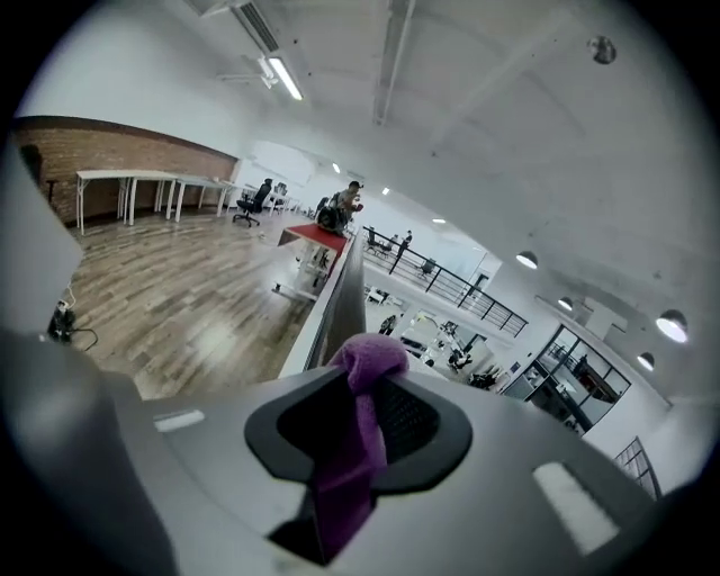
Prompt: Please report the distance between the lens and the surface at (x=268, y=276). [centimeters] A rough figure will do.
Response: From the lens, the surface at (x=268, y=276) is about 202 centimeters away.

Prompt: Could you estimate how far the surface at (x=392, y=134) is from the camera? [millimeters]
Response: From the lens, the surface at (x=392, y=134) is about 2839 millimeters away.

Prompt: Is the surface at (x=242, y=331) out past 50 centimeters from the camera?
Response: Yes.

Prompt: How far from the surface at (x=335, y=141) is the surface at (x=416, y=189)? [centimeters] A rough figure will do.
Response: The Euclidean distance from the surface at (x=416, y=189) to the surface at (x=335, y=141) measures 212 centimeters.

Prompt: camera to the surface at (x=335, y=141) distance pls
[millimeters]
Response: From the viewpoint of this photo, the surface at (x=335, y=141) is 3044 millimeters away.

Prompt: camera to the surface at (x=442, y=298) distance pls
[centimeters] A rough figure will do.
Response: The depth of the surface at (x=442, y=298) is 481 centimeters.

